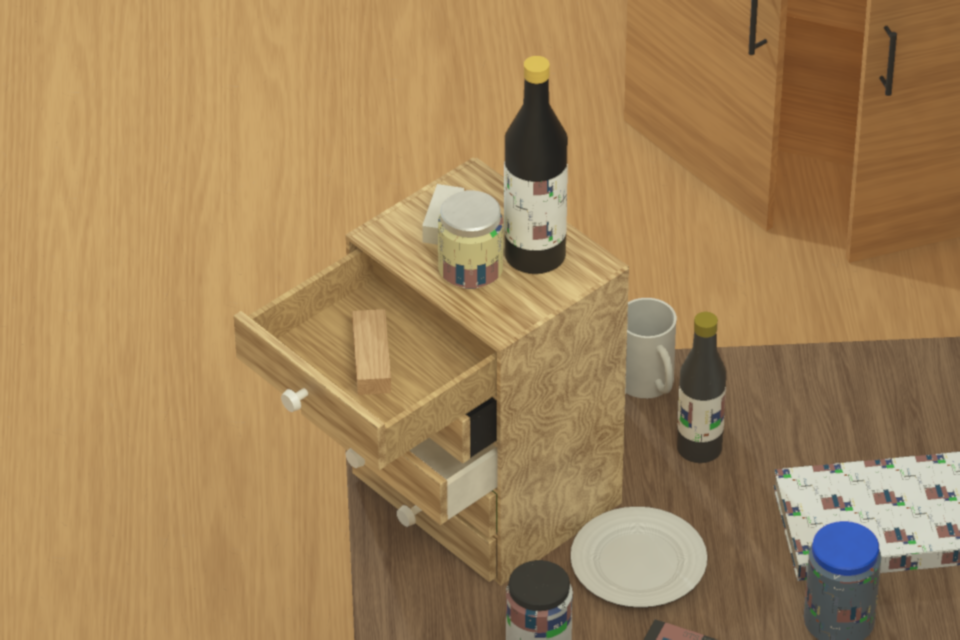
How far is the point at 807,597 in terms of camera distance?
473.2 centimetres

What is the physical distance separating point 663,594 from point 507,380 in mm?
399

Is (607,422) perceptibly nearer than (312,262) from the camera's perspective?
Yes

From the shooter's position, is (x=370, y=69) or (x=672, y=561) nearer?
(x=672, y=561)

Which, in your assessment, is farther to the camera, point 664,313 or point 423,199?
point 664,313

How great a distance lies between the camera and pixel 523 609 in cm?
463.2

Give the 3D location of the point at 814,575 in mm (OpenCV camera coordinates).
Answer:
(412, 315, 4687)

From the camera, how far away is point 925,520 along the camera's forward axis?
4.864 meters

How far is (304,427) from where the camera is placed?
6.005 metres

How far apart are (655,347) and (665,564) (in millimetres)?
319

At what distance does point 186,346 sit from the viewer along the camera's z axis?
6.139 m

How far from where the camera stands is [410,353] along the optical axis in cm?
465.2

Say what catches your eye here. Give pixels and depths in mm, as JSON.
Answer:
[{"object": "block", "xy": [371, 352], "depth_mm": 4616}, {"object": "bottle", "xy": [535, 178], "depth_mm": 4532}]

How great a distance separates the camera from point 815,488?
490.6 cm

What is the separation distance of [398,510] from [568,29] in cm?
203.3

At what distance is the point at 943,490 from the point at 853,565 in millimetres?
295

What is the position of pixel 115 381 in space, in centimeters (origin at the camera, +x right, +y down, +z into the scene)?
(-58.3, 9.8, 608.2)

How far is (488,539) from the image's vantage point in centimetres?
477.6
